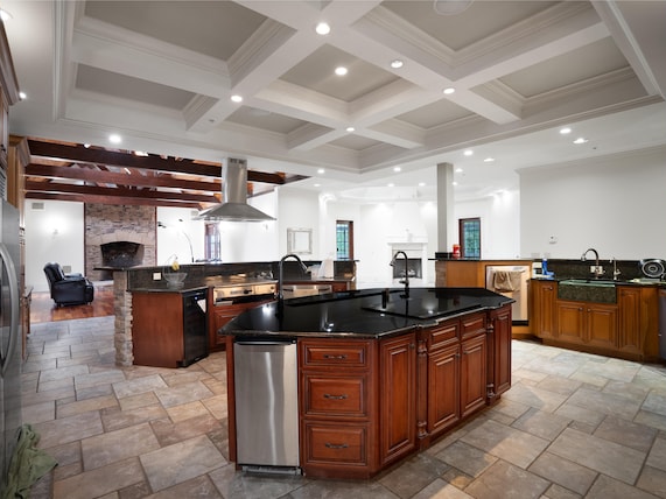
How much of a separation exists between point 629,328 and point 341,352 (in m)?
4.00

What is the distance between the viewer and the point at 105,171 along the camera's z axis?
7.03 metres

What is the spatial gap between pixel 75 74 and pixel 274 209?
4733 millimetres

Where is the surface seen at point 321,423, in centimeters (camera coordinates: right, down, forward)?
(-7, 99, 198)

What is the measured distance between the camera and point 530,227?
6.09 m

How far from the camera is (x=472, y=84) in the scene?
3.06m

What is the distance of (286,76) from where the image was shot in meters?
3.32

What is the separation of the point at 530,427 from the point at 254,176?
5780mm

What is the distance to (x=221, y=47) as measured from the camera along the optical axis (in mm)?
2753

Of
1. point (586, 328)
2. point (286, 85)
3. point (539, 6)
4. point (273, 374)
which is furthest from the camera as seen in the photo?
point (586, 328)

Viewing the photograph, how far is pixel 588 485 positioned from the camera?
198 cm

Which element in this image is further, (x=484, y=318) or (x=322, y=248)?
(x=322, y=248)

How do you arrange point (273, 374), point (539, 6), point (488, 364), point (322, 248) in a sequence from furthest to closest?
point (322, 248), point (488, 364), point (539, 6), point (273, 374)

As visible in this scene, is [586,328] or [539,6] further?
[586,328]

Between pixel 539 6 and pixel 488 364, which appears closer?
pixel 539 6

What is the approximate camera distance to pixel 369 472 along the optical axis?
1.97 m

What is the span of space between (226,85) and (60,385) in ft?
10.7

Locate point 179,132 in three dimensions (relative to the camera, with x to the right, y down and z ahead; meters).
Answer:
(-1.84, -1.40, 4.13)

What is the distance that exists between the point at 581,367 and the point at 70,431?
4.81 meters

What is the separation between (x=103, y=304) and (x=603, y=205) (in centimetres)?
977

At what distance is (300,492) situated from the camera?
190 cm

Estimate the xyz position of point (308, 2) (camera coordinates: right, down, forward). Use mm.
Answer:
(-143, -1424, 2018)

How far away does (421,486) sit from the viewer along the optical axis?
1.94m
